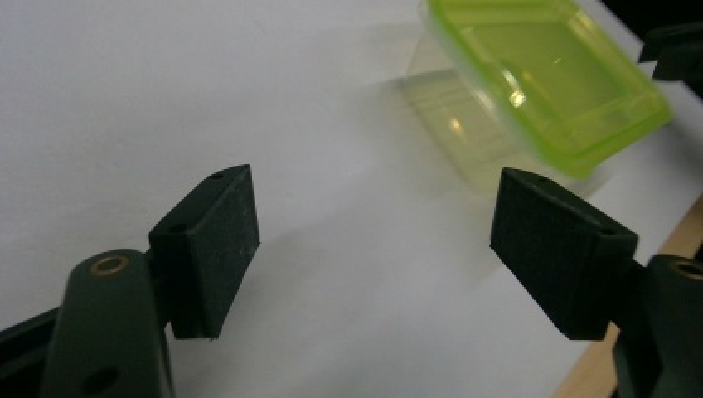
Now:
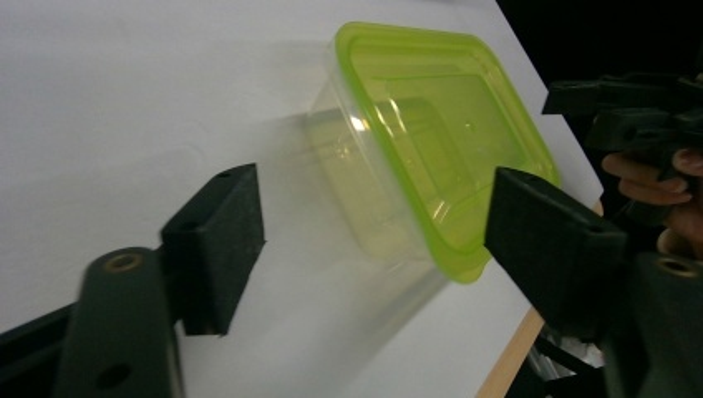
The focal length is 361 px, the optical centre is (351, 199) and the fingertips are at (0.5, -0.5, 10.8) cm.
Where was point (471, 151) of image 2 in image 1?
[566, 87]
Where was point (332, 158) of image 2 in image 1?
[431, 110]
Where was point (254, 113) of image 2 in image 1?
[359, 79]
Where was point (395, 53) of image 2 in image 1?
[479, 8]
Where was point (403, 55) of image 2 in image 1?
[487, 9]
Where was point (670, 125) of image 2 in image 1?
out of view
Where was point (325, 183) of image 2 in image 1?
[427, 130]
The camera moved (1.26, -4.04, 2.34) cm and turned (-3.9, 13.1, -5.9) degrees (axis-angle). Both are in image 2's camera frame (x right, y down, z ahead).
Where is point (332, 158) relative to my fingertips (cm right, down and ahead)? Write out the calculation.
Match in image 1: (431, 110)
Lens distortion: small
Corrected for the turn = (431, 110) rotated by (3.9, -13.1, 5.9) degrees = (358, 91)
Disparity in y = 91 − 158 = -67 px
Pixels from centre = 91 − 199 = -108 px
Depth = (focal length × move down − pixels from centre × move ahead) ÷ disparity = (361 × (-4.04) − (-108) × 2.34) ÷ (-67) = (-1458.44 − (-252.72)) ÷ (-67) = -1205.72 ÷ (-67) = 18.0 cm
Right of the camera = (x − centre x) × depth ÷ focal length = (332 − 351) × 18.0 ÷ 361 = -0.9 cm
Down from the camera = (y − centre y) × depth ÷ focal length = (158 − 199) × 18.0 ÷ 361 = -2.0 cm
Offset = (right, down, depth) − fingertips = (-0.9, -2.0, 18.0) − (0.5, -0.5, 10.8) = (-1.4, -1.5, 7.2) cm
Would the fingertips close on that exact spot? no
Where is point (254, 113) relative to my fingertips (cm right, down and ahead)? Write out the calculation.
Match in image 1: (359, 79)
Lens distortion: small
Corrected for the turn = (359, 79) rotated by (3.9, -13.1, 5.9) degrees = (289, 46)
Disparity in y = 46 − 113 = -67 px
Pixels from centre = 46 − 199 = -153 px
Depth = (focal length × move down − pixels from centre × move ahead) ÷ disparity = (361 × (-4.04) − (-153) × 2.34) ÷ (-67) = (-1458.44 − (-358.02)) ÷ (-67) = -1100.42 ÷ (-67) = 16.4 cm
Right of the camera = (x − centre x) × depth ÷ focal length = (254 − 351) × 16.4 ÷ 361 = -4.4 cm
Down from the camera = (y − centre y) × depth ÷ focal length = (113 − 199) × 16.4 ÷ 361 = -3.9 cm
Offset = (right, down, depth) − fingertips = (-4.4, -3.9, 16.4) − (0.5, -0.5, 10.8) = (-4.9, -3.4, 5.6) cm
Would the fingertips close on that exact spot? no
